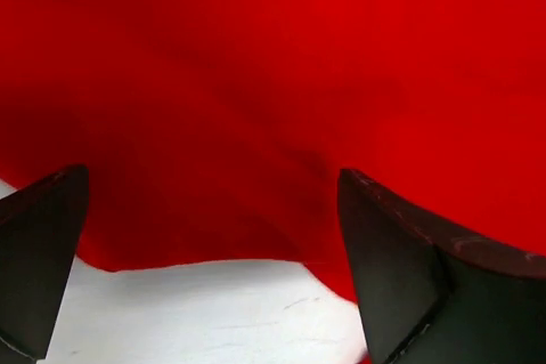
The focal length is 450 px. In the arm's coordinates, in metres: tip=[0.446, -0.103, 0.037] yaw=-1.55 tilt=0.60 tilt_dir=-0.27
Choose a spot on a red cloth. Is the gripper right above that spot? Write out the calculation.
Red cloth: pixel (218, 26)
Where the gripper would land: (202, 156)
Error right in the image ≈ 0.006 m
Error up in the image ≈ 0.048 m
Image right, in the arm's axes = (cos(yaw), sin(yaw)) = (cos(-1.55), sin(-1.55)) = (0.021, -1.000)
Image up, in the arm's axes = (-sin(yaw), cos(yaw)) = (1.000, 0.021)
Move = error right * image right + error up * image up = 0.006 * (0.021, -1.000) + 0.048 * (1.000, 0.021) = (0.048, -0.005) m
Goal = tip + move = (0.446, -0.103) + (0.048, -0.005) = (0.494, -0.108) m
Length of the move = sqrt(0.048^2 + (-0.005)^2) = 0.048 m
Lined up (within 0.02 m)? 0.048 >= 0.02, so no
